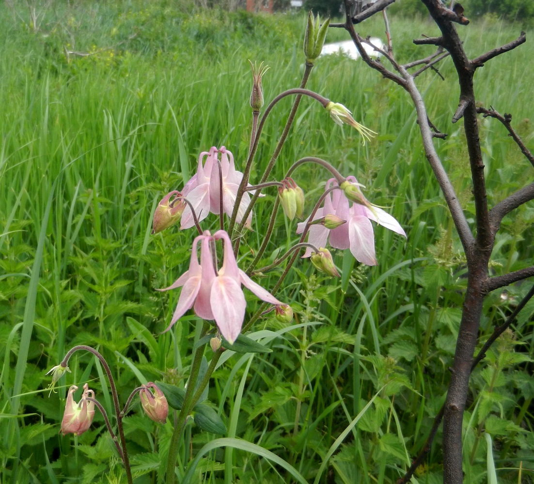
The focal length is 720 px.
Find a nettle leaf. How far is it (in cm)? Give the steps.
Location: (272, 400)
Edges: (248, 417), (290, 387)
Size in pixels = sqrt((290 - 248)^2 + (417 - 387)^2) = 52 px
Physical size ≈ 4.0 cm
Depth = focal length * physical size / size in pixels = 720 * 4.0 / 52 = 55.4 cm
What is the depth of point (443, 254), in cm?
66.1
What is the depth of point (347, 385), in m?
0.657
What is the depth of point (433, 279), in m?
0.649
